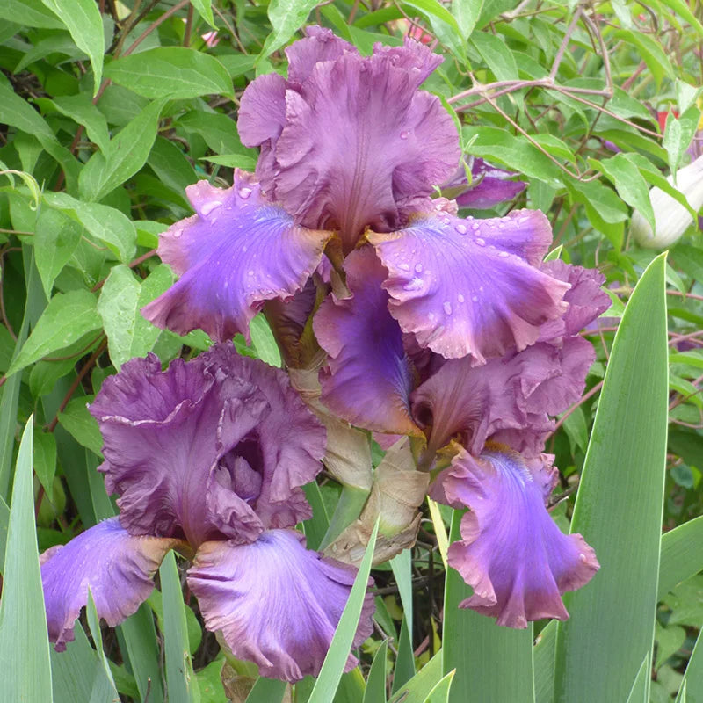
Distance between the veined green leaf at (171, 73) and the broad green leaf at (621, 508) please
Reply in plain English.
Around 36.3 centimeters, point to point.
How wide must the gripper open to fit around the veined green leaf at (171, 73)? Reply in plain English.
Best guess: 2.9 centimeters.
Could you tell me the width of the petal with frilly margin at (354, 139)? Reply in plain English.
I'd estimate 8.3 centimeters.
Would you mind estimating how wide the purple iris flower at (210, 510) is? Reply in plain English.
Best guess: 14.2 centimeters.
